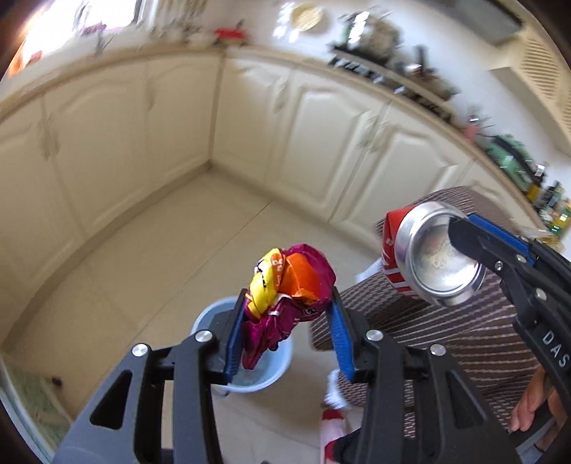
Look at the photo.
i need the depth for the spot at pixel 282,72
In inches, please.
28.8 inches
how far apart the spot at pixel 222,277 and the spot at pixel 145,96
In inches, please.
31.5 inches
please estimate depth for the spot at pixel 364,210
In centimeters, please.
96.2 centimeters
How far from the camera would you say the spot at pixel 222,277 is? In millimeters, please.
843 millimeters
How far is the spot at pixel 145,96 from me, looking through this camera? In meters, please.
0.577 meters
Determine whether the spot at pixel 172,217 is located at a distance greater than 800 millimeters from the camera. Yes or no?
Yes
